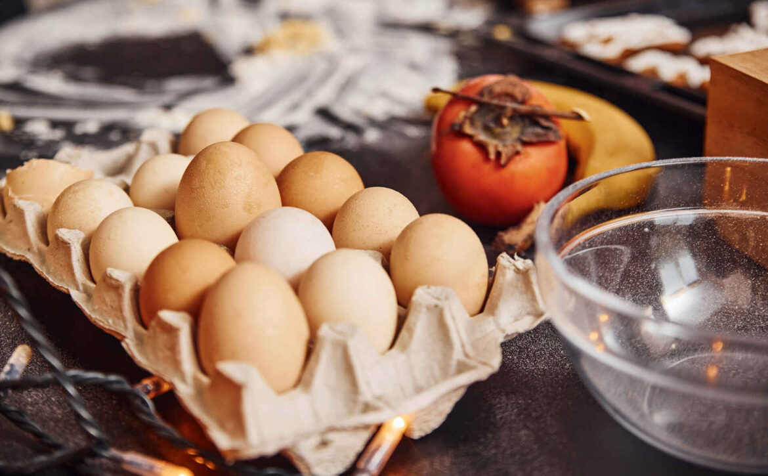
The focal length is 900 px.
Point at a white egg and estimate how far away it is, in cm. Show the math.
Location: (285, 241)
Endpoints: (237, 243), (333, 240)
Span in the image = √((333 − 237)² + (243 − 240)²) = 96 px
True span ≈ 3.9 cm
Depth = focal length × true span / span in the image = 900 × 3.9 / 96 = 36.6 cm
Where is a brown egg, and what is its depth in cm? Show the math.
Location: (254, 325)
Endpoints: (219, 280), (297, 379)
Span in the image = √((297 − 219)² + (379 − 280)²) = 126 px
True span ≈ 4.6 cm
Depth = focal length × true span / span in the image = 900 × 4.6 / 126 = 32.9 cm
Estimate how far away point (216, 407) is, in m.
0.32
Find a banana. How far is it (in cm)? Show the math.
Location: (593, 146)
Endpoints: (464, 80), (650, 184)
Span in the image = √((650 − 464)² + (184 − 80)²) = 213 px
True span ≈ 12.5 cm
Depth = focal length × true span / span in the image = 900 × 12.5 / 213 = 52.8 cm
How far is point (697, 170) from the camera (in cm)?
39.5
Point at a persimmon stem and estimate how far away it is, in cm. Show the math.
Location: (520, 108)
Endpoints: (432, 90), (588, 120)
Span in the image = √((588 − 432)² + (120 − 90)²) = 159 px
True span ≈ 8.3 cm
Depth = focal length × true span / span in the image = 900 × 8.3 / 159 = 47.0 cm
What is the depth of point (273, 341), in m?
0.33
